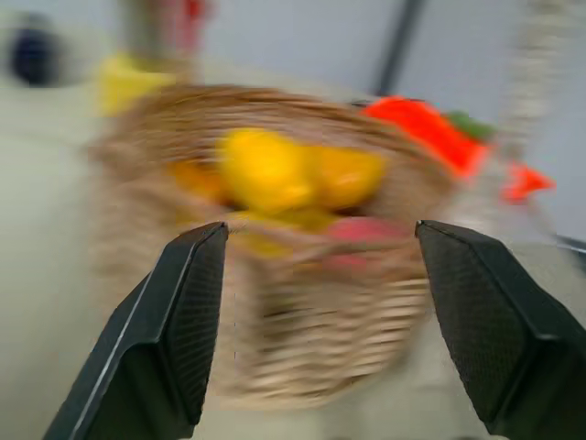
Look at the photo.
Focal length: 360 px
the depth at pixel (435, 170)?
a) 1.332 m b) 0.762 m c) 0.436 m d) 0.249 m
d) 0.249 m

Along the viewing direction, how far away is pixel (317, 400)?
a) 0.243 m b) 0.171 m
b) 0.171 m

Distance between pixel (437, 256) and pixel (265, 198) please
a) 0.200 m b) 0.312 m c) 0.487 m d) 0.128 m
d) 0.128 m

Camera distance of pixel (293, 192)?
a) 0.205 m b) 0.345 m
a) 0.205 m

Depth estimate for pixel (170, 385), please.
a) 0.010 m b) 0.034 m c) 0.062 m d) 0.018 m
c) 0.062 m

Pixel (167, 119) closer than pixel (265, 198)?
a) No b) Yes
a) No

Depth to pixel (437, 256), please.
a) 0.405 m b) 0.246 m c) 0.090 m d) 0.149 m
c) 0.090 m

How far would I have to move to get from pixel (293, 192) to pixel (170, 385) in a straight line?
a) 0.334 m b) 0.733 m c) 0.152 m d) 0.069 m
c) 0.152 m

